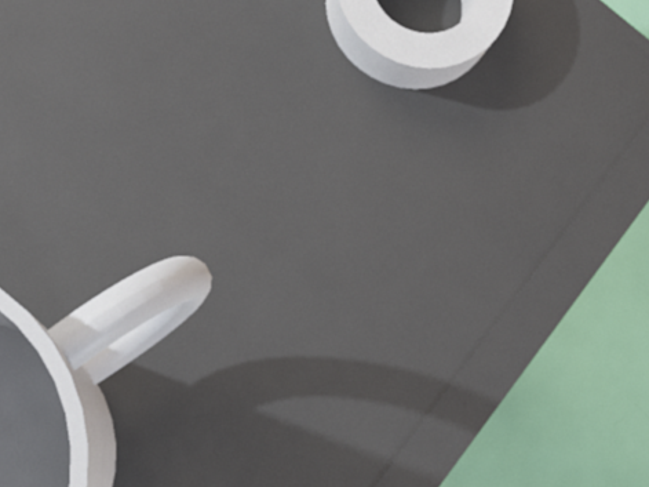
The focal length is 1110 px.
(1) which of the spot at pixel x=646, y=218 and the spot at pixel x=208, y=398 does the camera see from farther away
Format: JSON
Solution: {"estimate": "spot at pixel x=646, y=218"}
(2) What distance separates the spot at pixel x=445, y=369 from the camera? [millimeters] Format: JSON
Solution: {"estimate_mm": 321}
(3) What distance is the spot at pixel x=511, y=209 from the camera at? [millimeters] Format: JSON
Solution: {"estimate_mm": 332}
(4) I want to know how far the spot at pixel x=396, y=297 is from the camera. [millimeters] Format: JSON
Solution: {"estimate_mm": 323}
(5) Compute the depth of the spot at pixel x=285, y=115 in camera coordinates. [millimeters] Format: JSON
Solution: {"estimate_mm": 328}
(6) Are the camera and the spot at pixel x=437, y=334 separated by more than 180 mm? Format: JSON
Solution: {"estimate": true}
